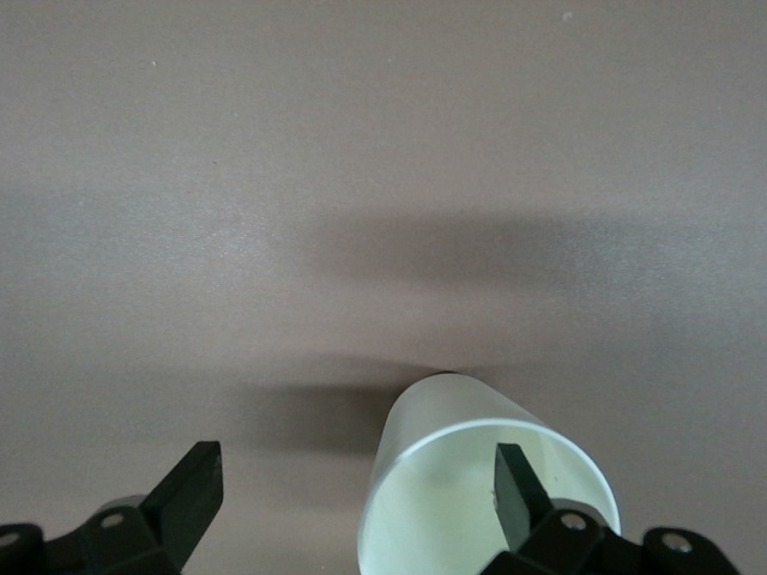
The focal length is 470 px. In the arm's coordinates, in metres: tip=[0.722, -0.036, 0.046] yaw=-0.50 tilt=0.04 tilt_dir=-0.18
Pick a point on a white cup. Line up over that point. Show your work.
White cup: pixel (429, 520)
Where the gripper would land: (358, 468)
Gap right in the picture ≈ 0.028 m
Gap up in the picture ≈ -0.036 m
Picture right, in the arm's axes = (cos(yaw), sin(yaw)) = (cos(-0.50), sin(-0.50)) = (0.878, -0.479)
Picture up, in the arm's axes = (-sin(yaw), cos(yaw)) = (0.479, 0.878)
Move = gap right × picture right + gap up × picture up = 0.028 × (0.878, -0.479) + (-0.036) × (0.479, 0.878) = (0.007, -0.045) m
New position = tip + move = (0.722, -0.036) + (0.007, -0.045) = (0.729, -0.081) m
Distance to move = √(0.007² + (-0.045)²) = 0.046 m
Lined up already (within 0.02 m)? 0.046 ≥ 0.02, so no
